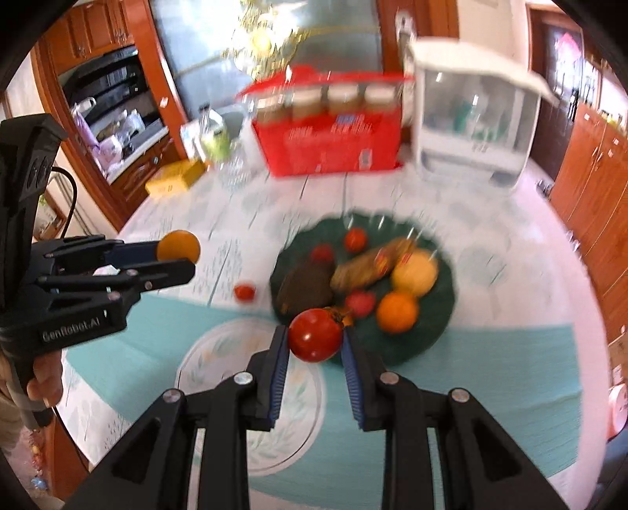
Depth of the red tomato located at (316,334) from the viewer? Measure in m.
0.110

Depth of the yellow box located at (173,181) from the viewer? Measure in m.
0.550

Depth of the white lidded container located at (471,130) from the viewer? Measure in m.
0.318

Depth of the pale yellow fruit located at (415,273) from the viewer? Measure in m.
0.259

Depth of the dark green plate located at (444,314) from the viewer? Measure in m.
0.245

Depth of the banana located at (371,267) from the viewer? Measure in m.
0.275

